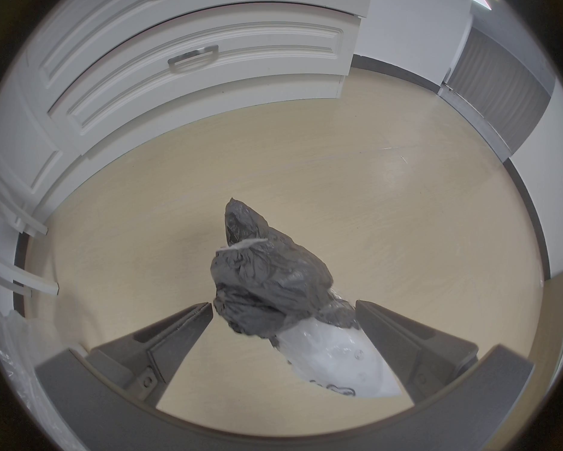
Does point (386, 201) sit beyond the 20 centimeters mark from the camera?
yep

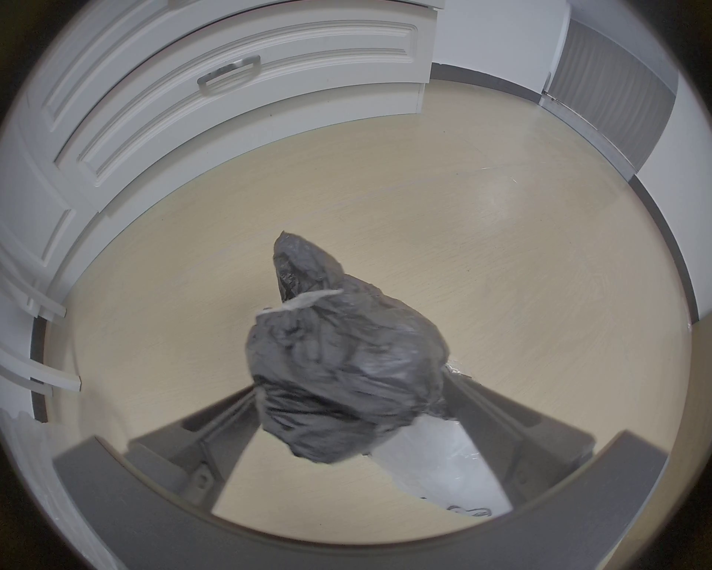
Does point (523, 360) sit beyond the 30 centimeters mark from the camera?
nope

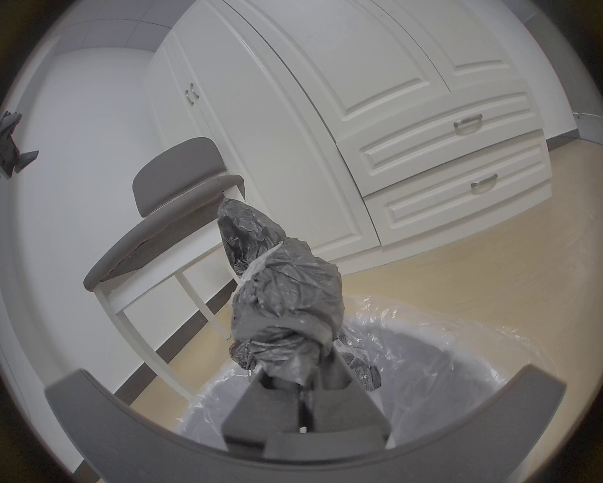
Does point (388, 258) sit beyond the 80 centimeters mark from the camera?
nope

